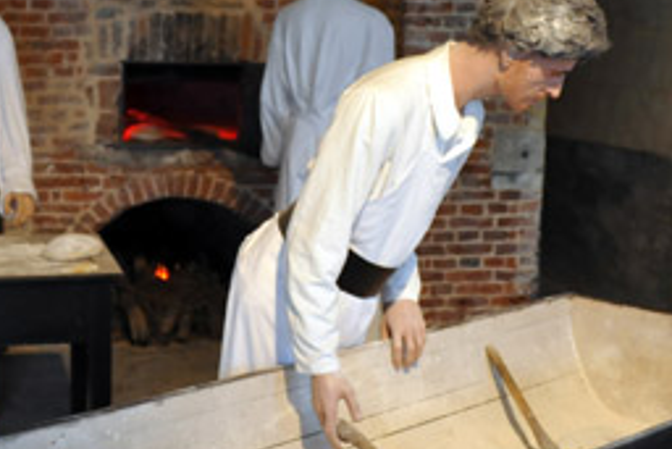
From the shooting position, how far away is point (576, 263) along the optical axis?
27.8ft

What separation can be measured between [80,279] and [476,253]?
2.50 meters

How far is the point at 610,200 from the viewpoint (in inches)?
316

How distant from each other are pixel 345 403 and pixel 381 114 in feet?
2.55

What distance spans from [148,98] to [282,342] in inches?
154

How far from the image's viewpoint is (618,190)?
7.91 metres

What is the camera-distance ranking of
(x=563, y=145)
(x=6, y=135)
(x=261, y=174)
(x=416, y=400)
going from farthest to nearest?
1. (x=563, y=145)
2. (x=261, y=174)
3. (x=6, y=135)
4. (x=416, y=400)

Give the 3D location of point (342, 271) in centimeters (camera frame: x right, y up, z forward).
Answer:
(2, -12, 343)

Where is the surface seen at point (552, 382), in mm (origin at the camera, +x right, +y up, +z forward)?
(639, -464, 4110)

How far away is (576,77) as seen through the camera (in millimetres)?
8377

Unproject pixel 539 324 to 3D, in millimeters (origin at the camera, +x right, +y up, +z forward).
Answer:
(601, -294, 4105)

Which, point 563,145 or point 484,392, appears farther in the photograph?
point 563,145

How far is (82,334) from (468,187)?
2410 mm

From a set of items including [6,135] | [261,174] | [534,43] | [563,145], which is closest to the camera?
[534,43]

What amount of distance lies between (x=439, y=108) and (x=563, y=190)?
18.7 ft

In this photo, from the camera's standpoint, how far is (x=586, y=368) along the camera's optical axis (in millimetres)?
4214

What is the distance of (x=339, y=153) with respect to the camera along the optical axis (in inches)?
121

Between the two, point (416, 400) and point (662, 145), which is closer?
point (416, 400)

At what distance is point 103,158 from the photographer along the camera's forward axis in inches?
262

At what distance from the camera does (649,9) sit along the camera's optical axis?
7282mm

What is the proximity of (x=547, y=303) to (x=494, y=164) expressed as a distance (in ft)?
7.29

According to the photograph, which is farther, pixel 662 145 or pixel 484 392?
pixel 662 145

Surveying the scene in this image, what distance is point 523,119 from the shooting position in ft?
20.7
